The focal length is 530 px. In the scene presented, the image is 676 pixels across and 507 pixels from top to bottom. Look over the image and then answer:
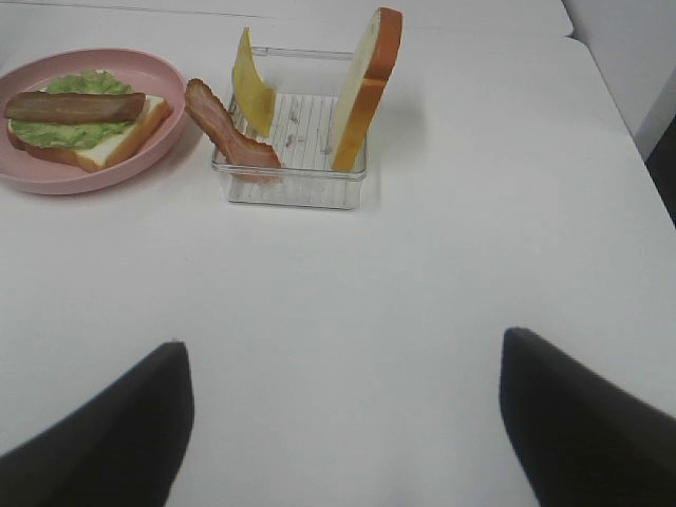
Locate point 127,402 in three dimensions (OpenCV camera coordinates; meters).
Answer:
(-0.035, 0.028, 0.089)

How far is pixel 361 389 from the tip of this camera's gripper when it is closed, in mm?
257

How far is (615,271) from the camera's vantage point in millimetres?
436

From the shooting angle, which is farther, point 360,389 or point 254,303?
point 254,303

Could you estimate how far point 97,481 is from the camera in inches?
2.99

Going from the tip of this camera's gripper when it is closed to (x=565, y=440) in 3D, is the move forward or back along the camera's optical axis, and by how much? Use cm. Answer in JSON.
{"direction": "back", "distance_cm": 2.8}

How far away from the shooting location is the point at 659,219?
47.6 cm

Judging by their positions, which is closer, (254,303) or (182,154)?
(254,303)

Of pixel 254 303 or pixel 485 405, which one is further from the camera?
pixel 254 303

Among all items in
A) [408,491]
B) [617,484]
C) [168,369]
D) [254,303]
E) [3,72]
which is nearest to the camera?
[617,484]

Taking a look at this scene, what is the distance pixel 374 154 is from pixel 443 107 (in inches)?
4.29

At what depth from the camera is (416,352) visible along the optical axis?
38.4cm

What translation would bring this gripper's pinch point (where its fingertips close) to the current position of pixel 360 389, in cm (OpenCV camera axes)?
(1.5, 7.6, 24.5)

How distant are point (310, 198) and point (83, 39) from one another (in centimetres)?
38.6

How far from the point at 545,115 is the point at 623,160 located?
9.1 cm

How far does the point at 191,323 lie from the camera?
396mm

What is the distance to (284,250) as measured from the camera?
44.3cm

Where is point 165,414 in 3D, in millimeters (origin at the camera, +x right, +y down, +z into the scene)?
(-33, 35, 102)

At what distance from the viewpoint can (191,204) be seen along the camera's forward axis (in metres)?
0.47

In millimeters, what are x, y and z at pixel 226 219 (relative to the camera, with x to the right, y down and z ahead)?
(-99, -13, 465)

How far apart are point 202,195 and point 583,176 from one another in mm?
360

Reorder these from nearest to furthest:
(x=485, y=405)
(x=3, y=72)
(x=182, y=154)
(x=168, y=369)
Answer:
(x=168, y=369)
(x=485, y=405)
(x=182, y=154)
(x=3, y=72)

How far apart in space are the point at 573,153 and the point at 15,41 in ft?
2.11

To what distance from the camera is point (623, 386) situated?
1.221ft

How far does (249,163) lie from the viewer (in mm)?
458

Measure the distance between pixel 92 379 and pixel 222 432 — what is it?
0.10 meters

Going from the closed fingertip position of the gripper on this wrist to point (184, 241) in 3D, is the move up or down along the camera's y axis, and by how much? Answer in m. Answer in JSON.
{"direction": "up", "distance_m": 0.025}
